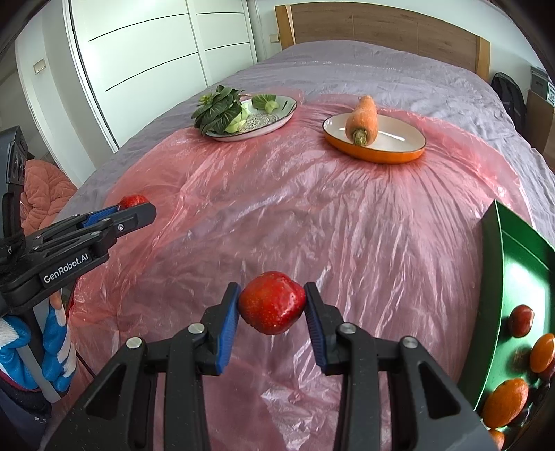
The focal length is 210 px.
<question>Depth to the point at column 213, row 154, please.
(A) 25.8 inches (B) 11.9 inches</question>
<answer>B</answer>
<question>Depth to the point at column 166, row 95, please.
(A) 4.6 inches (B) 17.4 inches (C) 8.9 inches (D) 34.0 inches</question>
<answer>D</answer>
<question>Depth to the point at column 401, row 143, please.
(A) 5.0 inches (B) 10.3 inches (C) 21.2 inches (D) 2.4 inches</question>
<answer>B</answer>
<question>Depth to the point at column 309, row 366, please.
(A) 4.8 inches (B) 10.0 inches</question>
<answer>A</answer>
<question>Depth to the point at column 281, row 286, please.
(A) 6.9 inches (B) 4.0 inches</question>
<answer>B</answer>
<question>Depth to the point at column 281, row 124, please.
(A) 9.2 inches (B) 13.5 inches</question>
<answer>B</answer>
